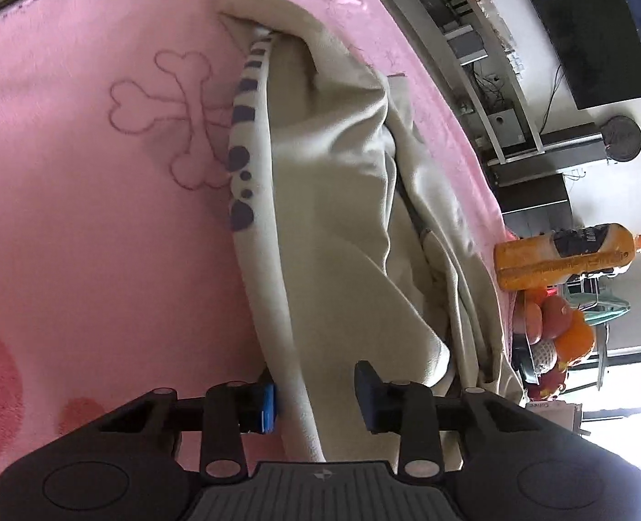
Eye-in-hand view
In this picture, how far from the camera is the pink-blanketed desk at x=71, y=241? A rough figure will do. 10 centimeters.
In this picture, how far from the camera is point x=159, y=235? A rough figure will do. 13 centimeters.
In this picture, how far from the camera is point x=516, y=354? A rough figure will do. 57 centimeters.
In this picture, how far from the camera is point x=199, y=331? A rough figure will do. 14 centimeters.
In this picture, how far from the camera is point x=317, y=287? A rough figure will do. 17 centimeters.
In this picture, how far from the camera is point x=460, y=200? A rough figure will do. 43 centimeters.
